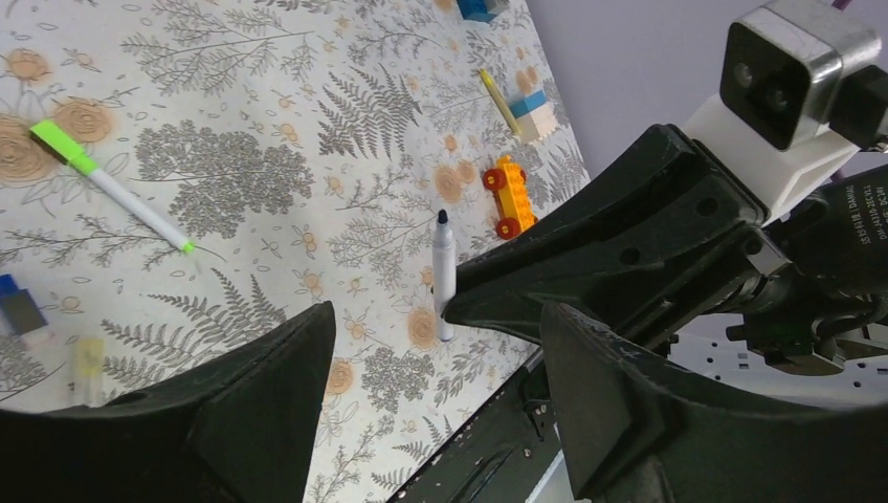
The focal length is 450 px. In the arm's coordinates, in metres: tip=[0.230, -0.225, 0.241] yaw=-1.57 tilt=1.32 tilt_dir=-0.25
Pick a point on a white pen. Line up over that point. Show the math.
White pen: at (47, 131)
Going straight down, the gripper lands at: (204, 363)
Gap right in the picture ≈ -0.113 m
Gap up in the picture ≈ 0.121 m
Picture right, in the arm's axes = (cos(yaw), sin(yaw)) = (cos(-1.57), sin(-1.57)) = (0.001, -1.000)
Picture up, in the arm's axes = (-sin(yaw), cos(yaw)) = (1.000, 0.001)
Move = gap right × picture right + gap up × picture up = -0.113 × (0.001, -1.000) + 0.121 × (1.000, 0.001) = (0.121, 0.113) m
New position = tip + move = (0.230, -0.225) + (0.121, 0.113) = (0.351, -0.112) m
Distance to move = √(0.121² + 0.113²) = 0.166 m
Lined up to begin with (within 0.02 m)? 0.166 ≥ 0.02, so no
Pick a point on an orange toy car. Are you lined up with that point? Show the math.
Orange toy car: at (504, 178)
Going straight down, the gripper lands at: (204, 363)
Gap right in the picture ≈ 0.298 m
Gap up in the picture ≈ 0.248 m
Picture right, in the arm's axes = (cos(yaw), sin(yaw)) = (cos(-1.57), sin(-1.57)) = (0.001, -1.000)
Picture up, in the arm's axes = (-sin(yaw), cos(yaw)) = (1.000, 0.001)
Move = gap right × picture right + gap up × picture up = 0.298 × (0.001, -1.000) + 0.248 × (1.000, 0.001) = (0.248, -0.298) m
New position = tip + move = (0.230, -0.225) + (0.248, -0.298) = (0.478, -0.523) m
Distance to move = √(0.248² + (-0.298)²) = 0.388 m
Lined up (within 0.02 m)? 0.388 ≥ 0.02, so no
